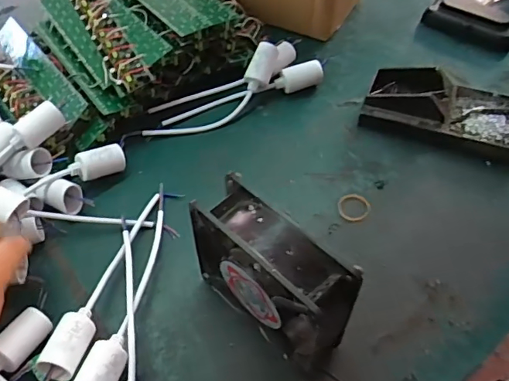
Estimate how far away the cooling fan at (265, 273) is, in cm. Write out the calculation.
Edge pixels: (190, 203), (341, 341)
Physical size ≈ 15.1 cm
Apparent size = sqrt((341 - 190)^2 + (341 - 203)^2) = 205 px
Focal length ≈ 490 px
Depth = focal length * physical size / apparent size = 490 * 15.1 / 205 = 36.1 cm
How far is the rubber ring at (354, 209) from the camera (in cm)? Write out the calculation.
Edge pixels: (337, 207), (371, 207)
Physical size ≈ 3.3 cm
Apparent size = 371 - 337 = 34 px
Depth = focal length * physical size / apparent size = 490 * 3.3 / 34 = 47.6 cm
